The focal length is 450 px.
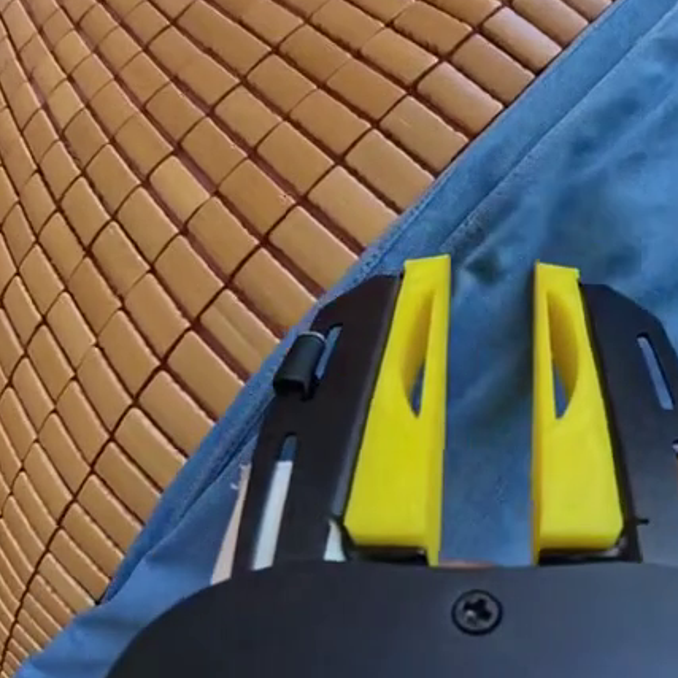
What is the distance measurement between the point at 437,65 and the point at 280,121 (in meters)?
0.095

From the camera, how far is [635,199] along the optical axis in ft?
0.583

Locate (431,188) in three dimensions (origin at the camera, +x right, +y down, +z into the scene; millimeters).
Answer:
(43, -74, 209)

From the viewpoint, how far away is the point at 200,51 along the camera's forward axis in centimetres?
26.1

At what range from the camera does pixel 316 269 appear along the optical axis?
22.6 cm

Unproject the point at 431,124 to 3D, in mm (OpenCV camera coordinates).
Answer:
(44, -112, 214)

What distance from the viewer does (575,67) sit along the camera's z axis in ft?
0.615

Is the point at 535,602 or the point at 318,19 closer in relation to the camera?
the point at 535,602

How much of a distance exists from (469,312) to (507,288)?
0.069 ft

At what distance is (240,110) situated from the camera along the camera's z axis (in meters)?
0.248

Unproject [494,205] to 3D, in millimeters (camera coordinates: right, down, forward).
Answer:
(73, -64, 198)

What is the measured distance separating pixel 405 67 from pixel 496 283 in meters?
0.135

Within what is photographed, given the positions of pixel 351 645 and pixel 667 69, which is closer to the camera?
pixel 351 645

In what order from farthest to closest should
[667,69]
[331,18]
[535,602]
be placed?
[331,18], [667,69], [535,602]

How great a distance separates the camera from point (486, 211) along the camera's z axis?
0.199 metres

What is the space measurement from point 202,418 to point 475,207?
17.6 centimetres

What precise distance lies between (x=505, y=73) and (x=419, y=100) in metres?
0.051

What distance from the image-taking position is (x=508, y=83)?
0.203 meters

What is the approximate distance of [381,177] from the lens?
8.65 inches

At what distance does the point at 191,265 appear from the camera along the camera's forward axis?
24.6 cm

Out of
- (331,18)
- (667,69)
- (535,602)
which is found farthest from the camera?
(331,18)

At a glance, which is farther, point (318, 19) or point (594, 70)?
point (318, 19)

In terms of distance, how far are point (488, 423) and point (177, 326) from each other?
0.168 metres
